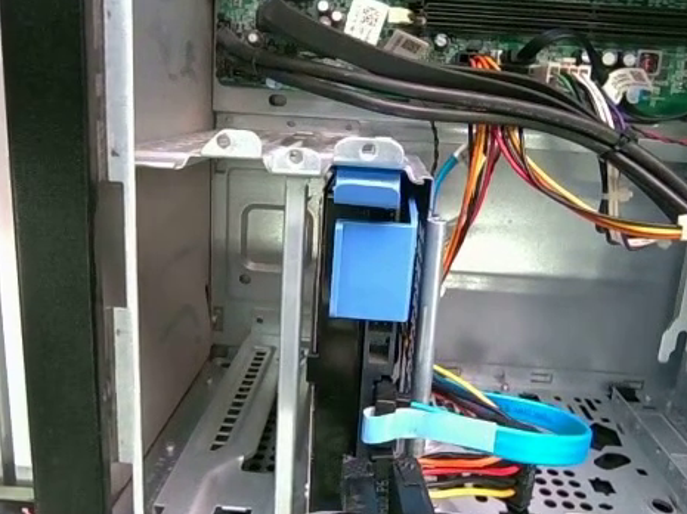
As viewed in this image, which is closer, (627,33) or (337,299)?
(337,299)

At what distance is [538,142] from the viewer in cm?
29.4

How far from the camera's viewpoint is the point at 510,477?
0.577 ft

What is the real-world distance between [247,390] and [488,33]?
7.72 inches

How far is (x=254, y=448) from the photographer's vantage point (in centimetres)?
22.3

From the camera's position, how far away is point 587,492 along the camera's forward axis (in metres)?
0.240

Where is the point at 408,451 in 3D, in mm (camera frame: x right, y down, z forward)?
(19, 57, 173)

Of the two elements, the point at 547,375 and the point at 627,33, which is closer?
the point at 627,33

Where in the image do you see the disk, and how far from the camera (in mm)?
(370, 260), 152 mm

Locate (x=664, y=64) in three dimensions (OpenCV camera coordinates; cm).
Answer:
(14.9, -8.9, 26.4)

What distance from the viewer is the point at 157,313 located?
232 millimetres

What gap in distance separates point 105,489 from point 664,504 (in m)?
0.210

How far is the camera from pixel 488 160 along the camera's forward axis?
0.230 metres

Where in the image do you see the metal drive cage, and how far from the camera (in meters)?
(260,151), 0.144 meters

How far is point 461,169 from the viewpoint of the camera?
0.988 ft

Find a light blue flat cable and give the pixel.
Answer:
(538, 446)

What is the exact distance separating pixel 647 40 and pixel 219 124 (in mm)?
205

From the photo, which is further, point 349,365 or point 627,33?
point 627,33

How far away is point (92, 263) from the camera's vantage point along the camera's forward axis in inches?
5.47

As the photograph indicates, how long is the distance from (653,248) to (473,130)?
0.479 feet
